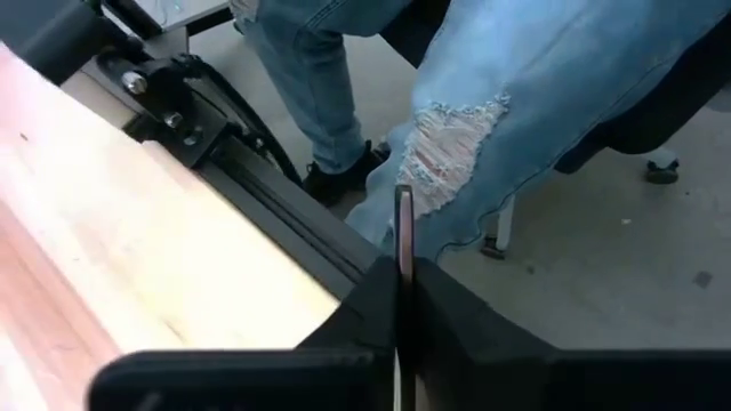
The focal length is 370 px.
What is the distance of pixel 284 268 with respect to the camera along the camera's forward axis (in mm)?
135

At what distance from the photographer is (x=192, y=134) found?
0.14 metres

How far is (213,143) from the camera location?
0.14 meters

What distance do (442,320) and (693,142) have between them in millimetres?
989

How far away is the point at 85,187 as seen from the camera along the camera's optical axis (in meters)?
0.17

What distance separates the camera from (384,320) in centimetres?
6.9

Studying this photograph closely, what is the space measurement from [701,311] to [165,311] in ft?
2.95

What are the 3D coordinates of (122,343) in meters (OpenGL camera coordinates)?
(-0.095, -0.052, -0.142)

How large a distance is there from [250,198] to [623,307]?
802 mm

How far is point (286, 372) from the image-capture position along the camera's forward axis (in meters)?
0.04

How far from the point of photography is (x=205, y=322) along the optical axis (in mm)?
136

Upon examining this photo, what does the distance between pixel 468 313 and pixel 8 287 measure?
0.664 feet

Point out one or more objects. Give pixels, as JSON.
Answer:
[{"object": "thin utensil", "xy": [402, 228]}]

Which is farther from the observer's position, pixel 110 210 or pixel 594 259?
pixel 594 259

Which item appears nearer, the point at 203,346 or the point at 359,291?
the point at 359,291

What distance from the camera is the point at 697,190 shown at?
74.9cm

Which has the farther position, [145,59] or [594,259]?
[594,259]

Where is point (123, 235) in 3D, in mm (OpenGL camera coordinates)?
(-104, -12, -156)
